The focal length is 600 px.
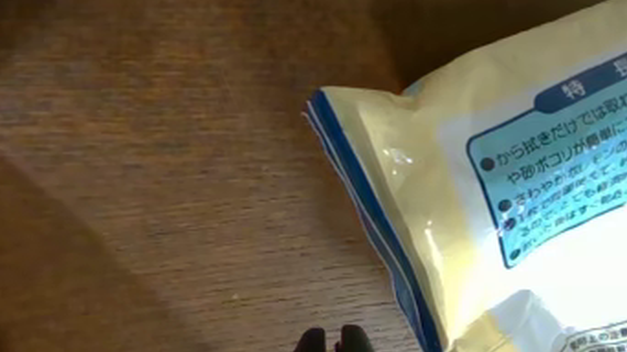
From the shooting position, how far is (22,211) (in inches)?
5.26

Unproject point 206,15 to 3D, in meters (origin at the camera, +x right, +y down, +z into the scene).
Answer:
(-0.023, -0.034, 0.126)

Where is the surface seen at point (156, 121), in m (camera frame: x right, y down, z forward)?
(-0.034, -0.012, 0.132)

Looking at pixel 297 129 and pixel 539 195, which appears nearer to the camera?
pixel 539 195

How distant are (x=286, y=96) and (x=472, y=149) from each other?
4.5 cm

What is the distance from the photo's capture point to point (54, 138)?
129 millimetres

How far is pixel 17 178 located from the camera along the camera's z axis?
13.1 cm

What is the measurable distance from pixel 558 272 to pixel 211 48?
0.09 metres

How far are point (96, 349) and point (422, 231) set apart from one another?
0.09 metres

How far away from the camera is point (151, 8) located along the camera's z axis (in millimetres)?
123

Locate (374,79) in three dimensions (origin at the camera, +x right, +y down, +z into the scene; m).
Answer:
(0.014, -0.022, 0.137)

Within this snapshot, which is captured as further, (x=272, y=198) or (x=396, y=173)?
(x=272, y=198)

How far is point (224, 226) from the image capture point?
14.4 cm

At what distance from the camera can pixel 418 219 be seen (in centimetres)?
11.5

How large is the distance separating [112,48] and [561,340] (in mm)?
116

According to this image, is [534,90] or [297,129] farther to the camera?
[297,129]

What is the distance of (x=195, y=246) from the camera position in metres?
0.14

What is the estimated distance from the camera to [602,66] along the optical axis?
113mm

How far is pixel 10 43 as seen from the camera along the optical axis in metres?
0.12

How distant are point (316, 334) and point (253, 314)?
0.07 m

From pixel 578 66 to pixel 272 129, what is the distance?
0.07m
